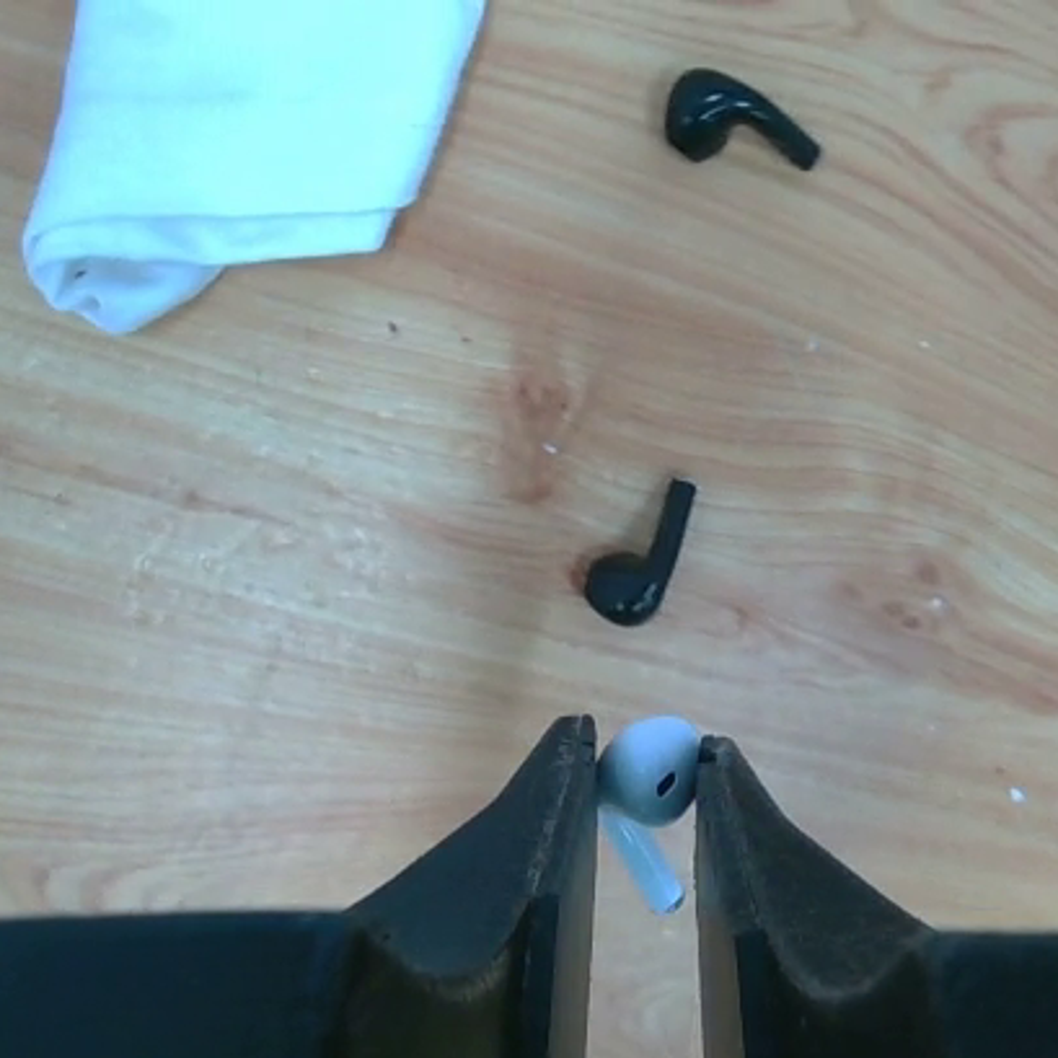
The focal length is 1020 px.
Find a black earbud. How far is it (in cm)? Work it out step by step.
Location: (712, 102)
Opposite edges: (668, 112), (795, 121)
Size in the image = sqrt((795 - 668)^2 + (121 - 112)^2) = 127 px
Physical size: about 2.5 cm
Depth = focal length * physical size / size in the image = 1020 * 2.5 / 127 = 20.1 cm
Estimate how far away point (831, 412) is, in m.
0.216
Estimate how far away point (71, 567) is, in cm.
19.2
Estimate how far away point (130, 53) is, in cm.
17.0
